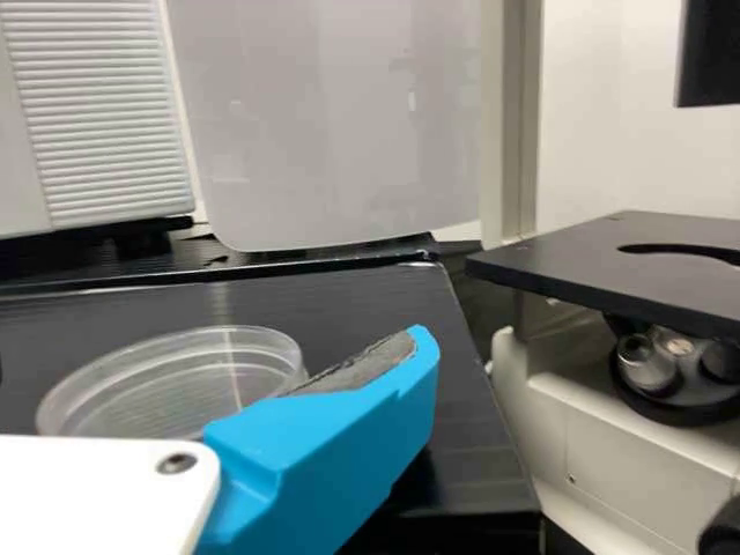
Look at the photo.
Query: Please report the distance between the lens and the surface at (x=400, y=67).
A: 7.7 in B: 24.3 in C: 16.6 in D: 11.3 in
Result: C
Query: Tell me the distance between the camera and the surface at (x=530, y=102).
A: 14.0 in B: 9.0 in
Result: A
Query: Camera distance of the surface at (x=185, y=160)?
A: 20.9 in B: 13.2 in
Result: A
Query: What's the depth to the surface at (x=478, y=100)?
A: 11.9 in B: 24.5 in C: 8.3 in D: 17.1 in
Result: D
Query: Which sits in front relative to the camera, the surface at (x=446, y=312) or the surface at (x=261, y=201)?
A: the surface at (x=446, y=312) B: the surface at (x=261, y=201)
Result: A
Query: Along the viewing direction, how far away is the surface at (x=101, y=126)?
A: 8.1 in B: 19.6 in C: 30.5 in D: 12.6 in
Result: B
